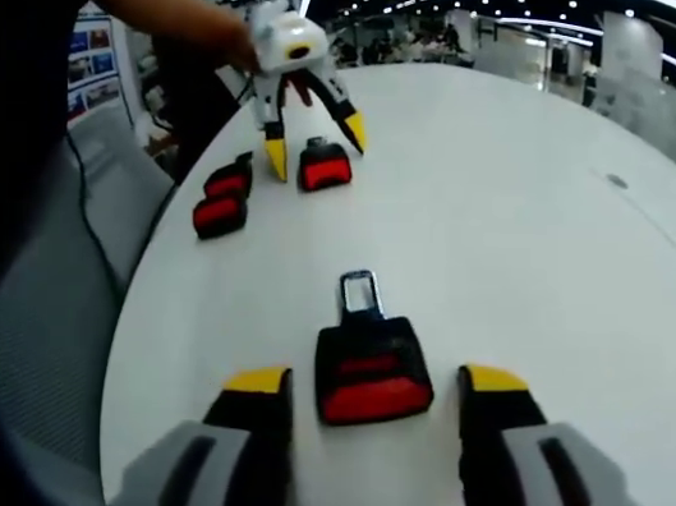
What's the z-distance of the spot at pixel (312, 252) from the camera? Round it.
21 cm
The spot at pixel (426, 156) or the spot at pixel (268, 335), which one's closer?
The spot at pixel (268, 335)
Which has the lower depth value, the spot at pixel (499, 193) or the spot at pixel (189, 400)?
The spot at pixel (189, 400)
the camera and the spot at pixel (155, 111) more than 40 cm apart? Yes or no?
Yes
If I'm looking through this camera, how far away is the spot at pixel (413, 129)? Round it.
38 cm
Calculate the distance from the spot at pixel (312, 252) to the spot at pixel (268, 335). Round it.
7 cm
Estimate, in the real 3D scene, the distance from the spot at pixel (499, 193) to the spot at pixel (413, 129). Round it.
21 cm
